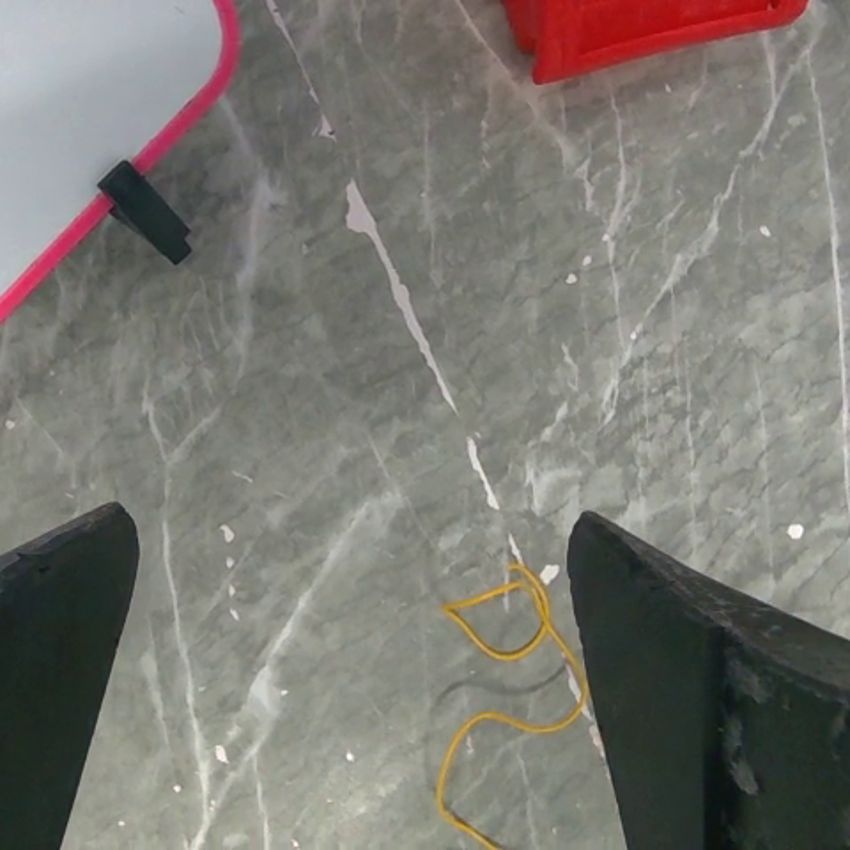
### does the red bin at (583, 36) fall within 40 centimeters of gripper tips
yes

